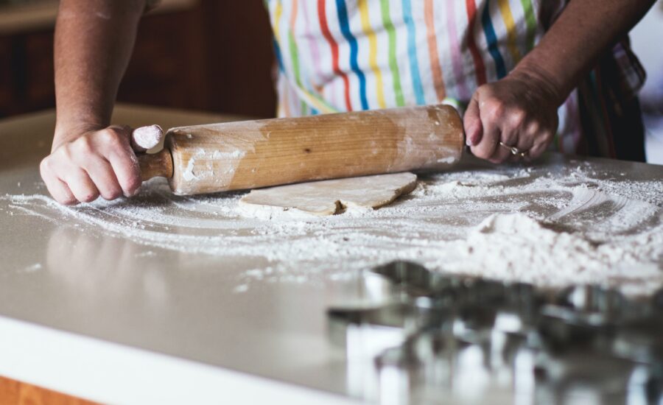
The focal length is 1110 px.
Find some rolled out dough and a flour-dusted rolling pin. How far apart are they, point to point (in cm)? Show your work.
Rolled out dough: at (328, 195), depth ≈ 99.0 cm
Flour-dusted rolling pin: at (306, 149), depth ≈ 101.8 cm
Gap in the image plane ≈ 4.6 cm
Depth gap = 101.8 − 99.0 = 2.8 cm
Total distance = √(gap in the image plane² + depth gap²) = √(4.6² + 2.8²) = 5.4 cm
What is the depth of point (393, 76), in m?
1.211
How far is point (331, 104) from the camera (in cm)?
129.1
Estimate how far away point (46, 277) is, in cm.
83.1
